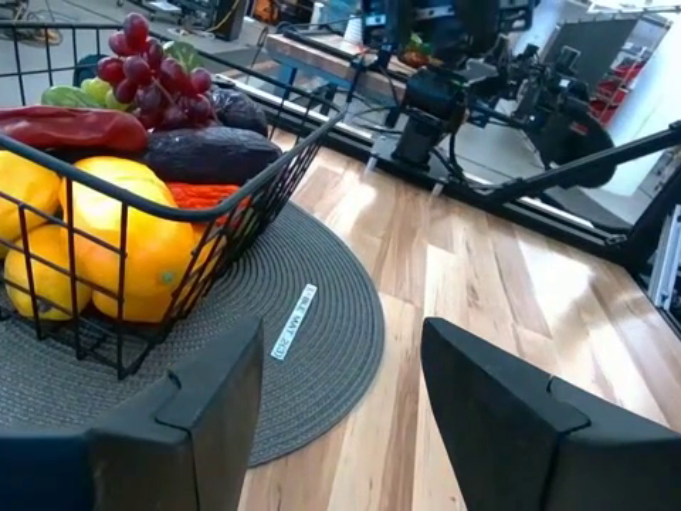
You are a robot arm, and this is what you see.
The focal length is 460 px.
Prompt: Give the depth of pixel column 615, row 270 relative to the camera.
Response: 69.5cm.

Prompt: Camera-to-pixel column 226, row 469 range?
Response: 7.3cm.

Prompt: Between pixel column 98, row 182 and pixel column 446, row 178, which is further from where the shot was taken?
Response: Pixel column 446, row 178.

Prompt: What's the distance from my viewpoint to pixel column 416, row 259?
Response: 50.0cm.

